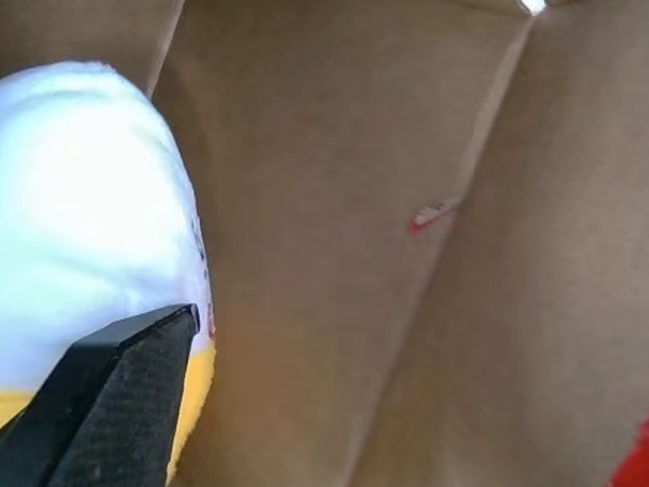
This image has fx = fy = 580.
(1) Check whether the distance from the camera to the box at 395,362 exceeds 30 centimeters. Format: JSON
Solution: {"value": false}
(2) From point 19,290, how far is the box at 395,362, in centimetres? Format: JSON
Solution: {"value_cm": 8.8}
(3) Could you estimate how far point 460,86 is from the camera, in centimetres? Format: JSON
Solution: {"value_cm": 14.5}
(4) I'd like to know which is nearer the camera: point 311,252 or point 19,290. Format: JSON
Solution: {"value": "point 19,290"}
(5) Relative to the camera, is point 470,12 nearer than point 134,320? Format: JSON
Solution: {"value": false}
(6) Distance from camera to point 15,169: does it exceed 5 centimeters? Format: JSON
Solution: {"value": true}
(7) Estimate depth: point 94,142. Answer in centimetres. Format: JSON
Solution: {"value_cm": 11.4}
